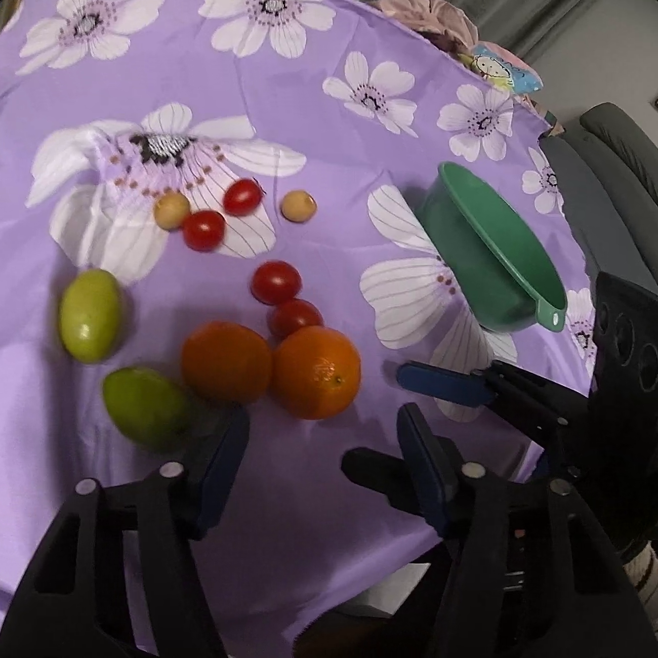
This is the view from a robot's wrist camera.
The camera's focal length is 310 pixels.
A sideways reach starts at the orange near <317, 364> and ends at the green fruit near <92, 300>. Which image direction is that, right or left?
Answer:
Left
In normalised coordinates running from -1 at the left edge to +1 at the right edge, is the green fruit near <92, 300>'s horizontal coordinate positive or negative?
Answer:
Negative
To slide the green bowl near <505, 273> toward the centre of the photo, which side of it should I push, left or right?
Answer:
Right
